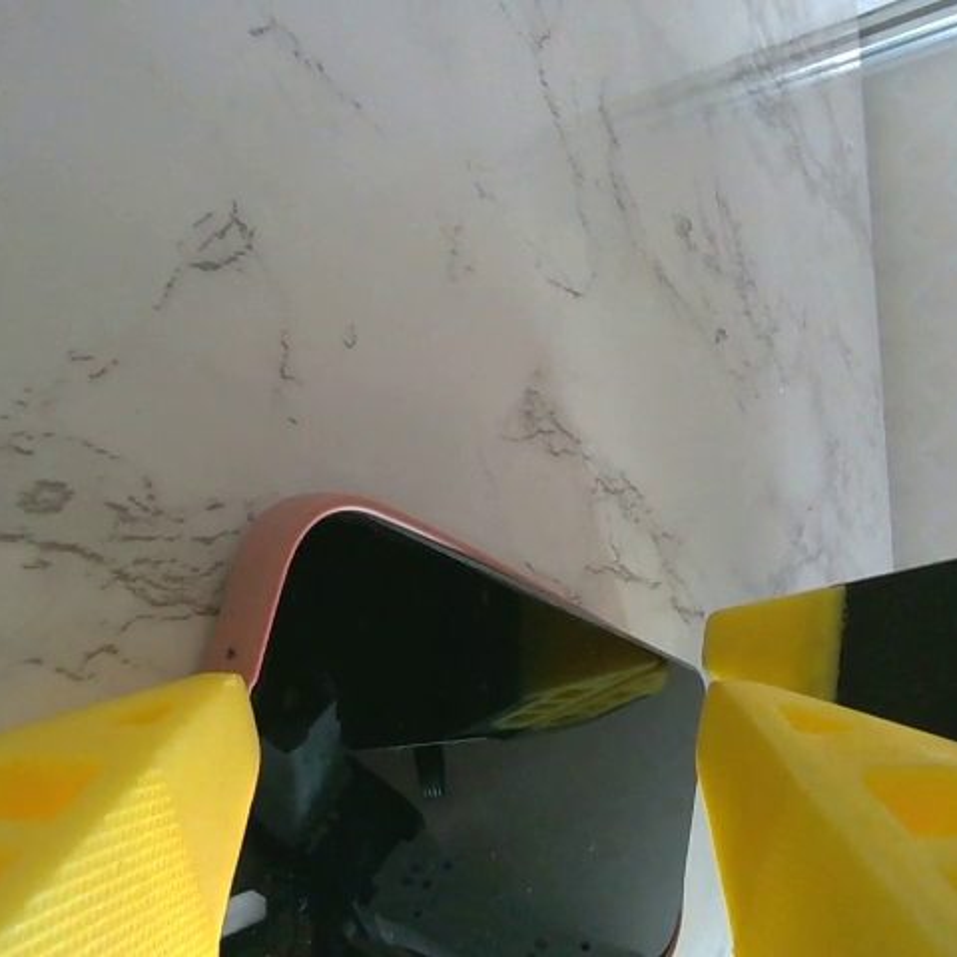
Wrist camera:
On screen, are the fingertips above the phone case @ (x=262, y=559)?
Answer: No.
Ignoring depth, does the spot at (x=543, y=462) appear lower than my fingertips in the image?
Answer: No.
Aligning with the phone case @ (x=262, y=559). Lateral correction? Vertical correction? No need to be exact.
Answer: Left by 29 mm, then up by 11 mm.
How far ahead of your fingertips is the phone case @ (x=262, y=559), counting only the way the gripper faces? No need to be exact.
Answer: 17 mm.
